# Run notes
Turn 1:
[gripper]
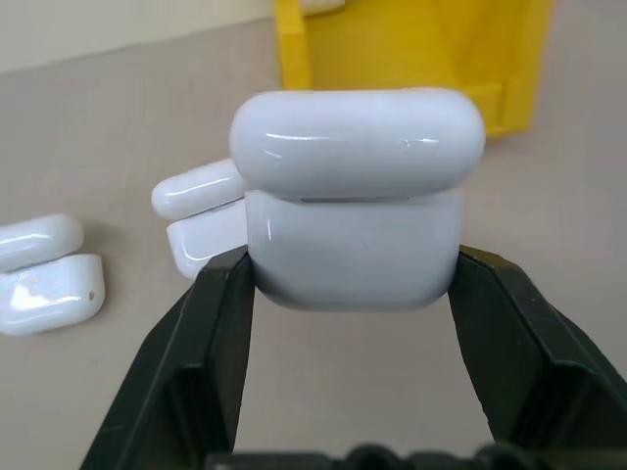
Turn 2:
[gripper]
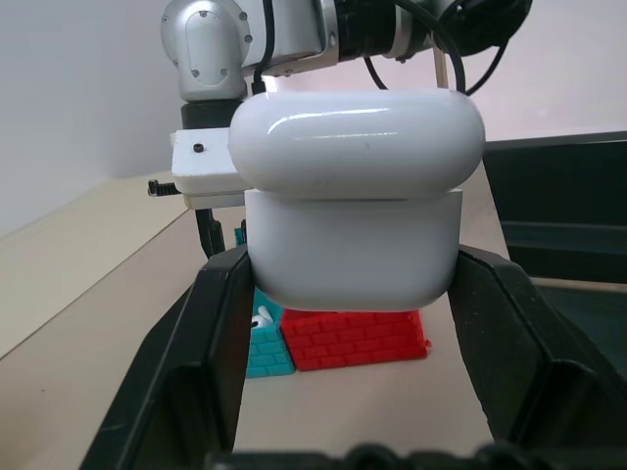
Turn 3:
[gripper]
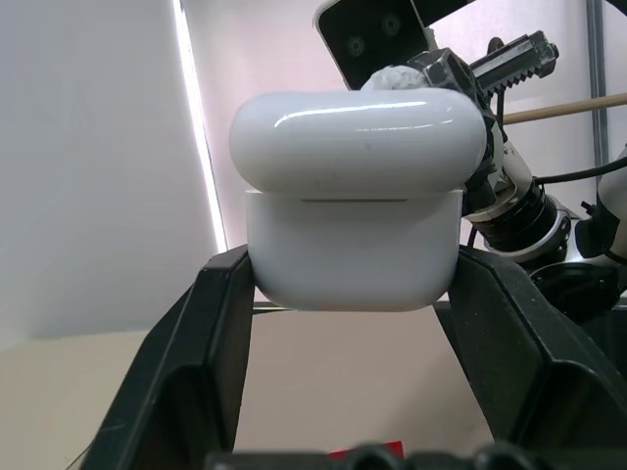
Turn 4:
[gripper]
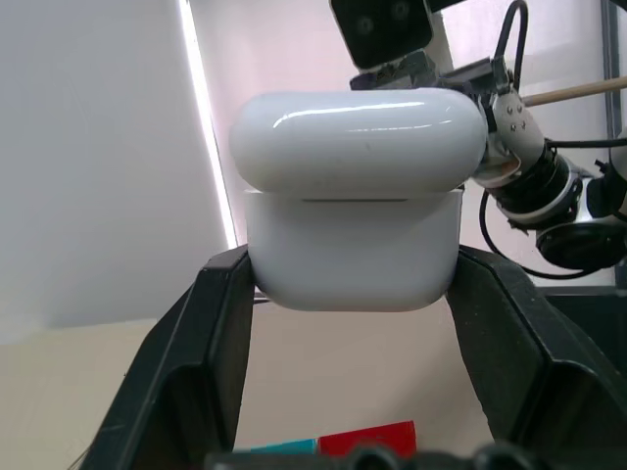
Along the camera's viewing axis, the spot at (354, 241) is 86 mm out.
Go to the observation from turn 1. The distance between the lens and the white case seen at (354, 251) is 83 mm.
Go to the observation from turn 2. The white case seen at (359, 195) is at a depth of 76 mm.
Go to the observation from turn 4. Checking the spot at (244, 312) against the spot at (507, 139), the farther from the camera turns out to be the spot at (507, 139).
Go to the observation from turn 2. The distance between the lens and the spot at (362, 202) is 82 mm.
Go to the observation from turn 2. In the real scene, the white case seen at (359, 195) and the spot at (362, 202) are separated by 6 mm, point to point.
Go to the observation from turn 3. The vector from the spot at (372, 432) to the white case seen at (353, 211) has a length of 309 mm.
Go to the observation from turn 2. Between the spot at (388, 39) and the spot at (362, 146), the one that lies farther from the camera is the spot at (388, 39).
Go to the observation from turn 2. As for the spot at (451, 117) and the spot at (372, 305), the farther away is the spot at (372, 305).
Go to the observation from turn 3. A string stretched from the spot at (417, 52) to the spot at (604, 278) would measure 237 mm.
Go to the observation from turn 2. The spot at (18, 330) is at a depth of 332 mm.
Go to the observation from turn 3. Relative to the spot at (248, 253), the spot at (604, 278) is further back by 192 mm.
